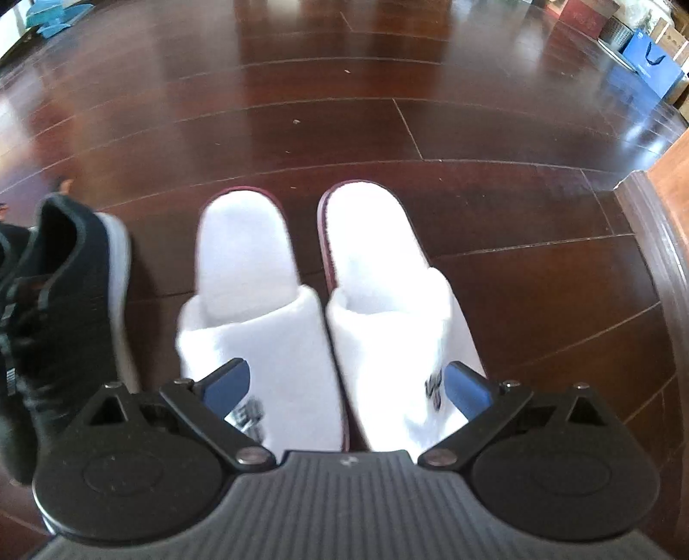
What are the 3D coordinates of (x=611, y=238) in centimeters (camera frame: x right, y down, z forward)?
(36.7, -6.6, 31.4)

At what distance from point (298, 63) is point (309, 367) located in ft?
1.356

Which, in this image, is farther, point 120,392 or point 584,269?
point 584,269

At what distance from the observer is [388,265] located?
223 millimetres

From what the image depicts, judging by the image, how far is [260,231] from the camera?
0.762ft

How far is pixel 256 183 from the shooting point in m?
0.286

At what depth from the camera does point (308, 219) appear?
276mm

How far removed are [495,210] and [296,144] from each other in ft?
0.727

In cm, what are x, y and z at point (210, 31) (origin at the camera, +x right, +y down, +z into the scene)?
(-24.9, -47.8, 41.0)

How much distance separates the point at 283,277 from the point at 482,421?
0.558 feet

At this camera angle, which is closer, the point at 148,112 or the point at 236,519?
the point at 236,519

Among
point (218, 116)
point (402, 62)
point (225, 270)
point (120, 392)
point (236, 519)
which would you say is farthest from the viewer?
point (402, 62)

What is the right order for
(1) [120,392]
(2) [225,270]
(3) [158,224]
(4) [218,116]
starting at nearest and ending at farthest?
(1) [120,392] < (2) [225,270] < (3) [158,224] < (4) [218,116]

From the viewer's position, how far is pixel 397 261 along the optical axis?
225 millimetres

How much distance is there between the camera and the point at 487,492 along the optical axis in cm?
4.2

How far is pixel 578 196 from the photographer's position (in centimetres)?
33.1

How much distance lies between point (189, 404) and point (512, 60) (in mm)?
742

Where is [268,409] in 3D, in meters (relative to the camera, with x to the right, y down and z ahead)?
(-0.043, 0.070, 0.169)

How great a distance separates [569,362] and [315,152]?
336 mm

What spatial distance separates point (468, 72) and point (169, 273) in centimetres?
52.1

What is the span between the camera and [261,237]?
230mm

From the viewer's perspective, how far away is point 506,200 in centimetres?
30.9

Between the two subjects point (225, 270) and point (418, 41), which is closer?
point (225, 270)
